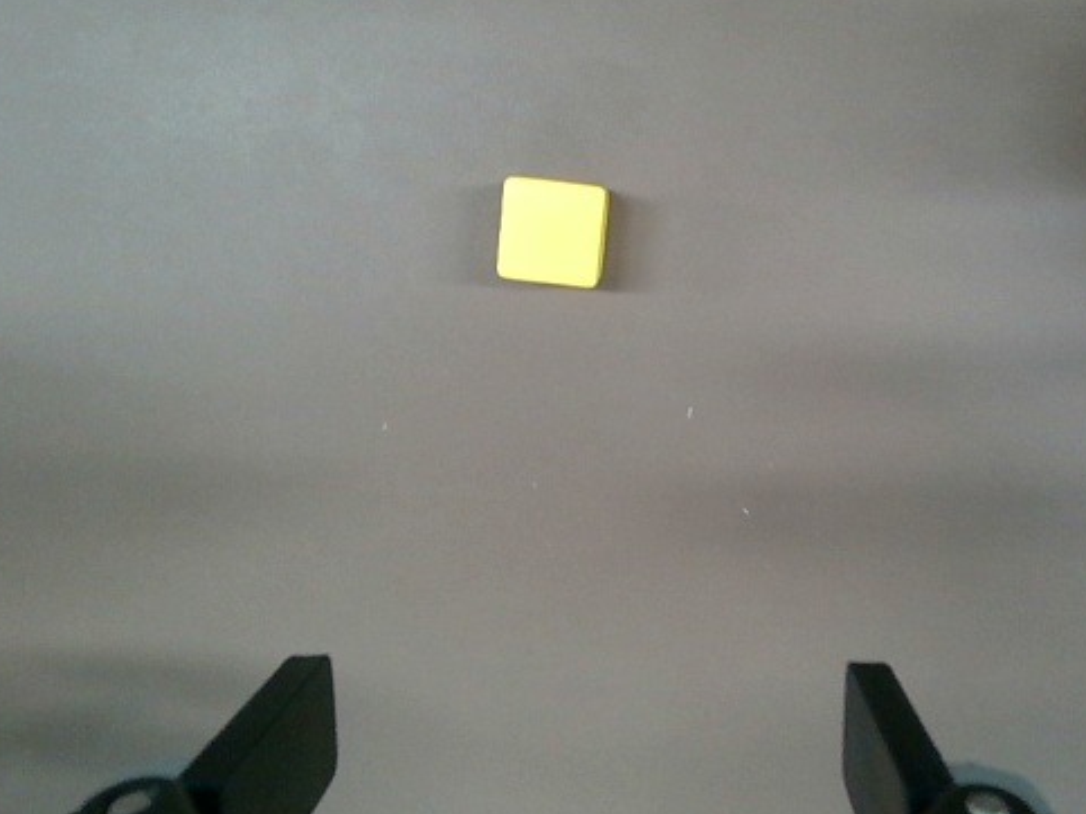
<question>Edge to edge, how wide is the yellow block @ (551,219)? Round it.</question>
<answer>0.05 metres wide.</answer>
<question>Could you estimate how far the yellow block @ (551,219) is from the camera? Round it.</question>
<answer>The depth is 0.42 metres.</answer>
